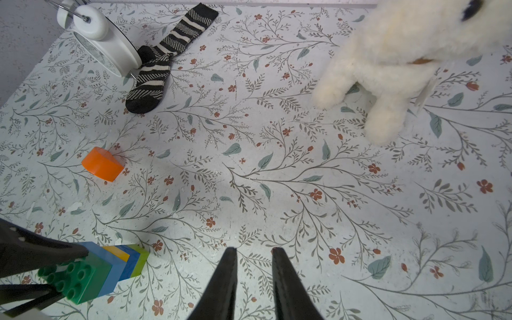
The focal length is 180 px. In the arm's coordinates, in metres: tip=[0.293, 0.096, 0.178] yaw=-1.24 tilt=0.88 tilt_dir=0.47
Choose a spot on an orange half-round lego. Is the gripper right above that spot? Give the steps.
Orange half-round lego: pixel (103, 164)
Spot straight below the gripper: (276, 247)
Error right in the picture ~ -0.294 m
Error up in the picture ~ 0.119 m
Picture right, in the arm's axes = (cos(yaw), sin(yaw)) = (cos(-1.24), sin(-1.24)) = (0.325, -0.946)
Picture up, in the arm's axes = (-sin(yaw), cos(yaw)) = (0.946, 0.325)
Move = error right * picture right + error up * picture up = -0.294 * (0.325, -0.946) + 0.119 * (0.946, 0.325) = (0.017, 0.317) m
Goal = tip + move = (0.293, 0.096) + (0.017, 0.317) = (0.310, 0.413) m
Length of the move = sqrt(0.017**2 + 0.317**2) = 0.317 m
Lined up (within 0.02 m)? 0.317 >= 0.02, so no
